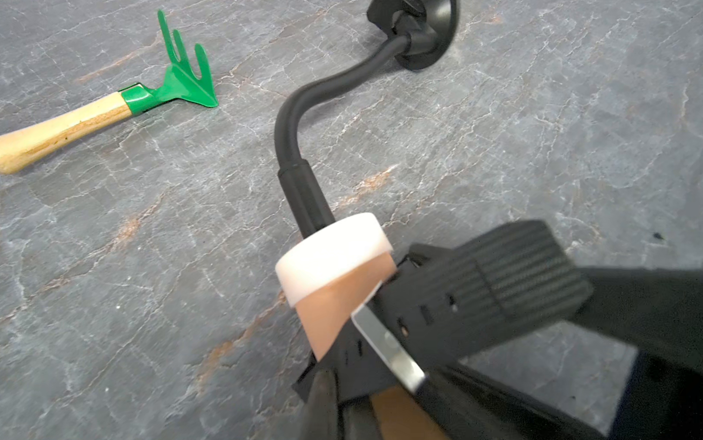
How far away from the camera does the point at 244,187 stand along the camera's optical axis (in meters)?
0.199

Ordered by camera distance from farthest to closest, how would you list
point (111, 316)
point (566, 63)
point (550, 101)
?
1. point (566, 63)
2. point (550, 101)
3. point (111, 316)

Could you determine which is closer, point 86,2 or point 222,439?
point 222,439

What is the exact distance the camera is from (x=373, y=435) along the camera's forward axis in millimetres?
68

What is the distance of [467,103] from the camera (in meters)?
0.253

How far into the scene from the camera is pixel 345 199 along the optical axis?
20.0 cm

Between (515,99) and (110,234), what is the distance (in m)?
0.323

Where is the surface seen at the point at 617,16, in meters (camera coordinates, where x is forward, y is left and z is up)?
(0.332, -0.282, 0.203)

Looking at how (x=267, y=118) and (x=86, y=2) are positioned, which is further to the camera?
(x=86, y=2)

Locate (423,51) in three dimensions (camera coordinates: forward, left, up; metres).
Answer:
(0.253, -0.060, 0.134)

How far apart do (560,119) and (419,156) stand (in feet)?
0.414

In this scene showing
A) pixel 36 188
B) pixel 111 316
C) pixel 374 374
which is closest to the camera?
pixel 374 374

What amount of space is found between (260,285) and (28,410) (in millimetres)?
123

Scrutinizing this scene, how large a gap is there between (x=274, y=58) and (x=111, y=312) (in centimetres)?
23.0

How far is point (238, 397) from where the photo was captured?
0.461 ft

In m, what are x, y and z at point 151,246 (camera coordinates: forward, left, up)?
(0.174, 0.127, -0.015)

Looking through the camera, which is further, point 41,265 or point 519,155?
point 519,155

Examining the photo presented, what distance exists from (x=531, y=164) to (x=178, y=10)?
1.211 ft

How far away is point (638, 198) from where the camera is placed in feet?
0.709

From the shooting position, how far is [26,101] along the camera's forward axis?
226 millimetres

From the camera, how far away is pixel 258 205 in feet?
0.634

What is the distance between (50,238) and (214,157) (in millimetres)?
112

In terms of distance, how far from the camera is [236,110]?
0.234 metres
